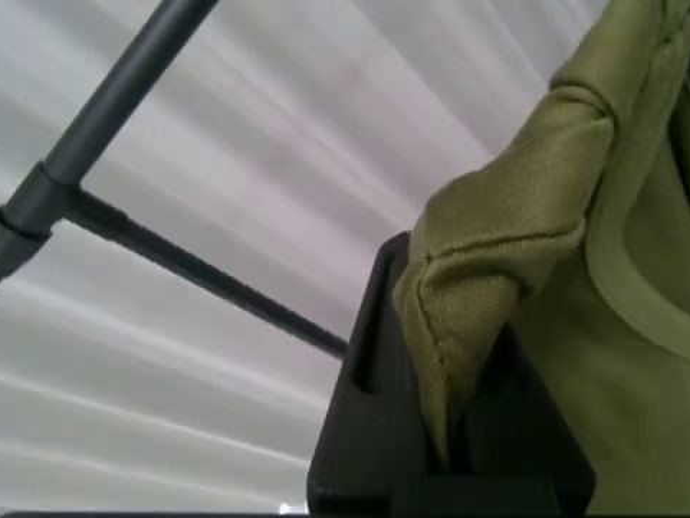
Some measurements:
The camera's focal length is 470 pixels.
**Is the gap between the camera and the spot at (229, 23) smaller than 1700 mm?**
yes

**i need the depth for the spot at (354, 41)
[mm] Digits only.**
949

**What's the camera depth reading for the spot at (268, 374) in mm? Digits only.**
1329

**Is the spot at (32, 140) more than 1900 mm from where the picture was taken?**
no

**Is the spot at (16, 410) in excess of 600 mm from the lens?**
yes

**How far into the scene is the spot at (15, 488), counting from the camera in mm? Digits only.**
1185

